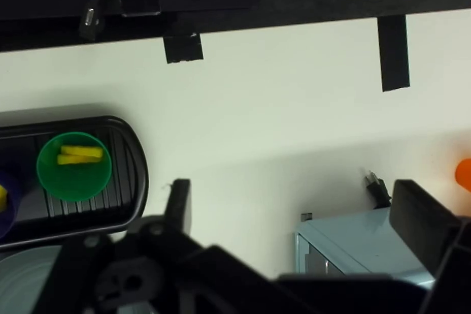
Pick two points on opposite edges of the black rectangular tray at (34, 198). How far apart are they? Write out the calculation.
True size ≈ 15.4 cm
Opposite edges: (26, 124), (40, 245)
Apparent size = √((40 − 26)² + (245 − 124)²) = 122 px
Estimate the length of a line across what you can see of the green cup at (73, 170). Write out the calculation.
True size ≈ 8.4 cm
Opposite edges: (73, 132), (73, 200)
Apparent size = 200 − 132 = 68 px
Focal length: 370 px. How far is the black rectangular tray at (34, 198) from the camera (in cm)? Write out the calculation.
Depth = focal length × true size ÷ apparent size = 370 × 15.4 ÷ 122 = 46.7 cm
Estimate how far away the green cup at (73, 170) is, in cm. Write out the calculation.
Depth = focal length × true size ÷ apparent size = 370 × 8.4 ÷ 68 = 45.7 cm
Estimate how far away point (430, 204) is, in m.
0.131
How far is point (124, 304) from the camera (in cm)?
11.6
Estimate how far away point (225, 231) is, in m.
0.552
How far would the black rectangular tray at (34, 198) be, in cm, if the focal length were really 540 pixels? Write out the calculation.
Depth = focal length × true size ÷ apparent size = 540 × 15.4 ÷ 122 = 68.2 cm
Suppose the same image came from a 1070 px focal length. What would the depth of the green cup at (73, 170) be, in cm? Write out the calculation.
Depth = focal length × true size ÷ apparent size = 1070 × 8.4 ÷ 68 = 132.2 cm
